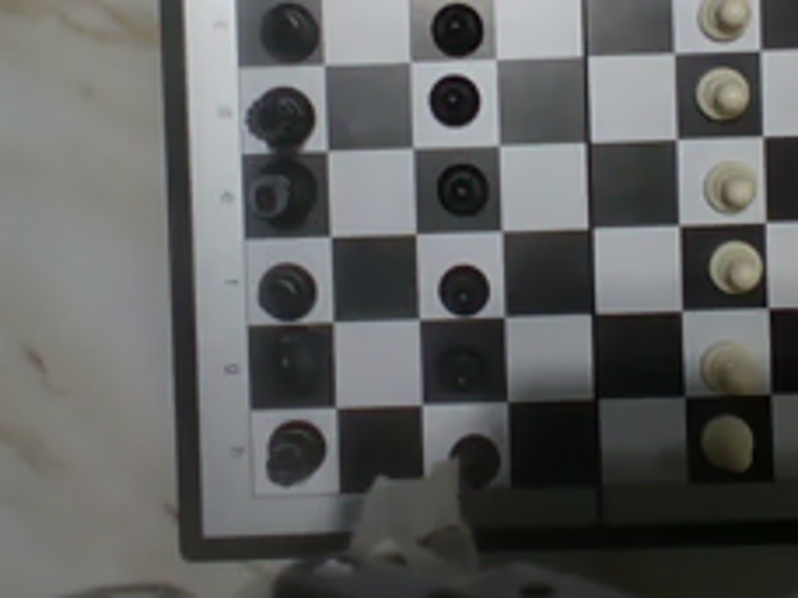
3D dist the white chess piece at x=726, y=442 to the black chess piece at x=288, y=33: 16 centimeters
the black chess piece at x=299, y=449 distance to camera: 41 centimeters
